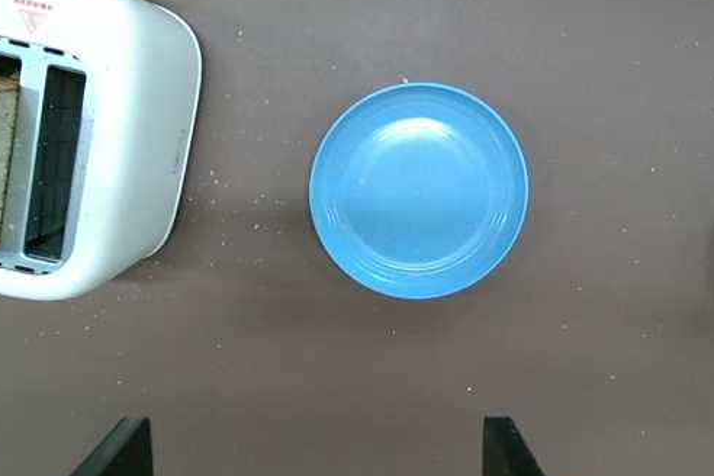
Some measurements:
### Looking at the image, how far left or right of the fingertips is the toaster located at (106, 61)?
A. right 15 cm B. left 15 cm
B.

### Is the gripper lined up with the blue plate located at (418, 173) to within 4.7 cm?
A. Yes B. No
B.

### Quick one: depth of the toaster?
A. 35 cm B. 16 cm C. 75 cm D. 161 cm
A.

### By how much should the gripper move forward to bring its tips level with the blue plate?
A. 17 cm B. 37 cm C. 78 cm D. 8 cm
B.

